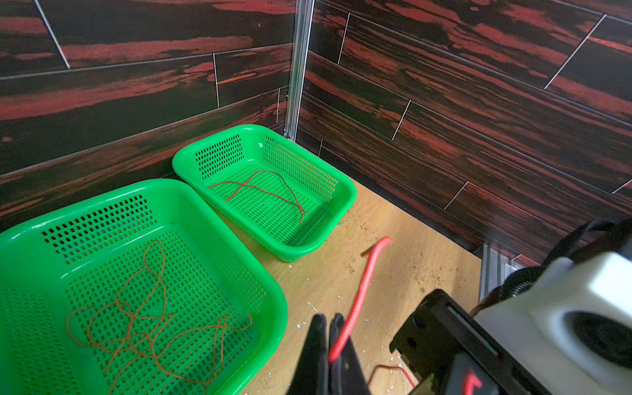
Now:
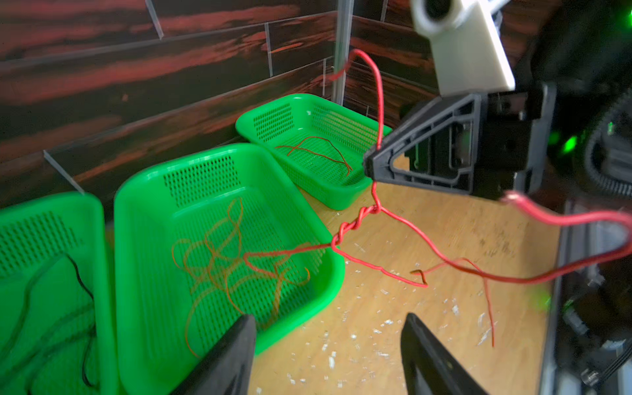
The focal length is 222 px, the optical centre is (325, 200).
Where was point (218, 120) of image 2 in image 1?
[150, 156]
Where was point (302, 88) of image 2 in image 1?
[254, 116]
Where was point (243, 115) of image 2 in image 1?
[182, 149]
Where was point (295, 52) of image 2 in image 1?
[247, 83]
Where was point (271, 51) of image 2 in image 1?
[218, 82]
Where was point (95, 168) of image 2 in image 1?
out of view
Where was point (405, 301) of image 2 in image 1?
hidden
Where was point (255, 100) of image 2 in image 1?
[199, 132]
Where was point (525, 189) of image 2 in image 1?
moved
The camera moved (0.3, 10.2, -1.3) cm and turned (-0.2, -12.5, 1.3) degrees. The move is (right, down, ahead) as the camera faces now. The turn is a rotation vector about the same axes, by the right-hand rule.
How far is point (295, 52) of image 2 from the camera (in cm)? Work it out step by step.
In image 1: (247, 83)
Lens distortion: small, but non-square pixels can throw off triangulation
Depth by eye ≈ 61.4 cm
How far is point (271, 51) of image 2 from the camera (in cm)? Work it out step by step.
In image 1: (218, 82)
Lens distortion: small, but non-square pixels can throw off triangulation
Depth by eye ≈ 55.5 cm
